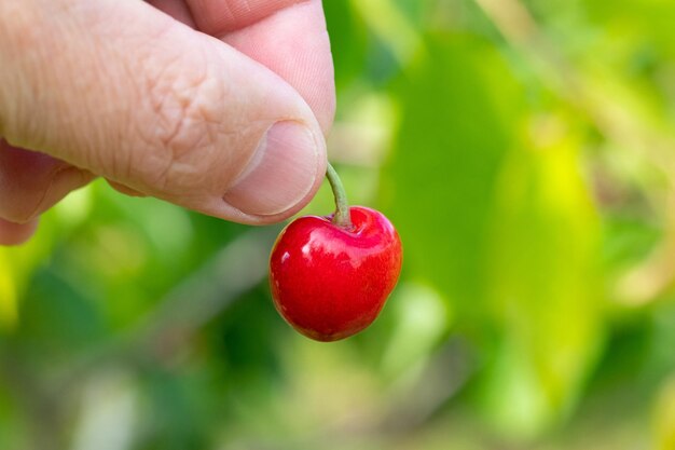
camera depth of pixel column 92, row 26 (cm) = 23
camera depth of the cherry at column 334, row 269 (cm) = 25
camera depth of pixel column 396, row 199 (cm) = 36
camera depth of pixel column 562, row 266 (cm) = 35
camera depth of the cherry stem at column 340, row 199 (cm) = 26
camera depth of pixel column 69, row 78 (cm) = 23
